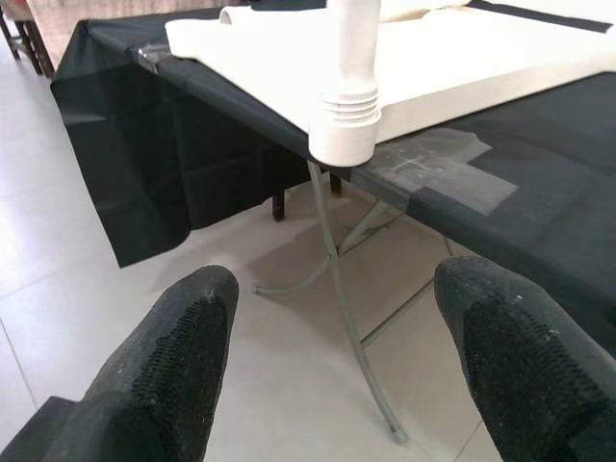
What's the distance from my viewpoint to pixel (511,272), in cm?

8.2 centimetres

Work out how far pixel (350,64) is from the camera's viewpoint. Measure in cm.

26.2 centimetres

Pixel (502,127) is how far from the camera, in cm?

36.7 centimetres

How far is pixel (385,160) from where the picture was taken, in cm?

31.2 centimetres

